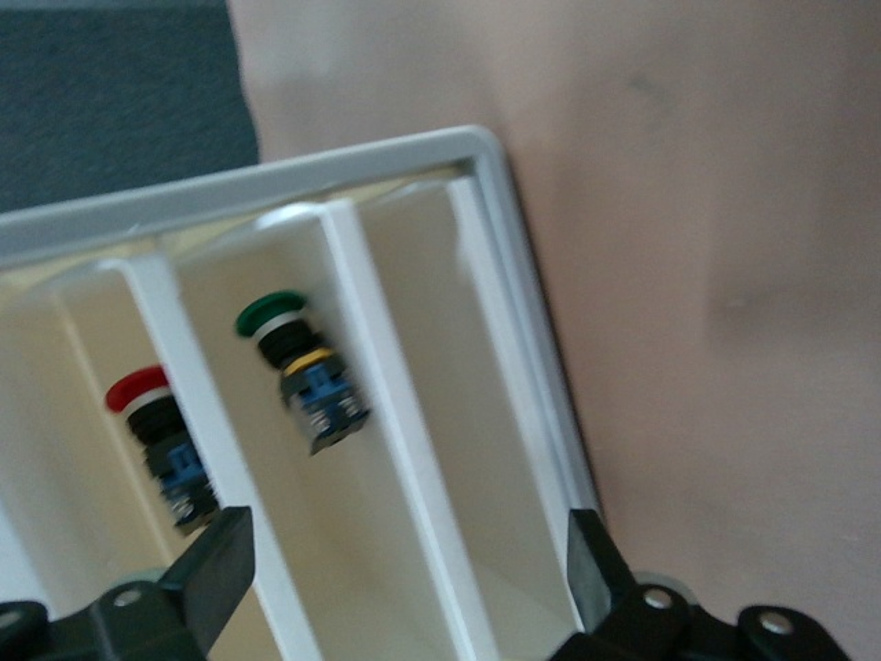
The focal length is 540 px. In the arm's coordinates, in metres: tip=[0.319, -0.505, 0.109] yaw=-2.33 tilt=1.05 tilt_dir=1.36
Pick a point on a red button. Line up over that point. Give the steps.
Red button: pixel (149, 413)
Where the gripper would land: (653, 400)
Error right in the picture ≈ -0.153 m
Error up in the picture ≈ -0.028 m
Picture right, in the arm's axes = (cos(yaw), sin(yaw)) = (cos(-2.33), sin(-2.33)) = (-0.688, -0.725)
Picture up, in the arm's axes = (-sin(yaw), cos(yaw)) = (0.725, -0.688)
Move = error right * picture right + error up * picture up = -0.153 * (-0.688, -0.725) + (-0.028) * (0.725, -0.688) = (0.085, 0.130) m
Target = tip + move = (0.319, -0.505) + (0.085, 0.130) = (0.404, -0.375) m
Distance to move = sqrt(0.085^2 + 0.130^2) = 0.155 m
Already lined up (within 0.02 m)? 0.155 >= 0.02, so no
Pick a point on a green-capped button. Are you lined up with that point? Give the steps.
Green-capped button: pixel (298, 360)
Where the gripper would land: (653, 400)
Error right in the picture ≈ -0.124 m
Error up in the picture ≈ -0.007 m (as if seen from straight overhead; perspective puts the point's pixel above the landing spot)
Picture right, in the arm's axes = (cos(yaw), sin(yaw)) = (cos(-2.33), sin(-2.33)) = (-0.688, -0.725)
Picture up, in the arm's axes = (-sin(yaw), cos(yaw)) = (0.725, -0.688)
Move = error right * picture right + error up * picture up = -0.124 * (-0.688, -0.725) + (-0.007) * (0.725, -0.688) = (0.080, 0.095) m
Target = tip + move = (0.319, -0.505) + (0.080, 0.095) = (0.399, -0.410) m
Distance to move = sqrt(0.080^2 + 0.095^2) = 0.124 m
Lined up (within 0.02 m)? 0.124 >= 0.02, so no
